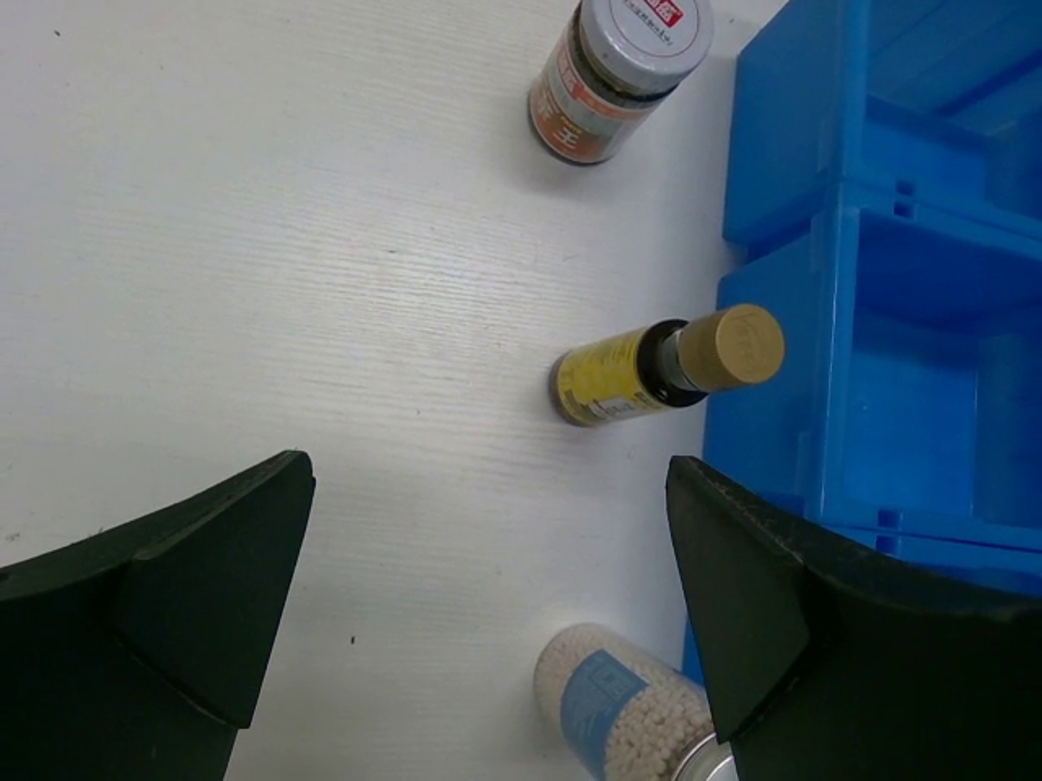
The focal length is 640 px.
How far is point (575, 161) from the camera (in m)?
0.371
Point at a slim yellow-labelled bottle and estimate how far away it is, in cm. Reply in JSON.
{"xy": [663, 366], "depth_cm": 24.7}
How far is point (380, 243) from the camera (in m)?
0.337
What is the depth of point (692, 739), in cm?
21.6
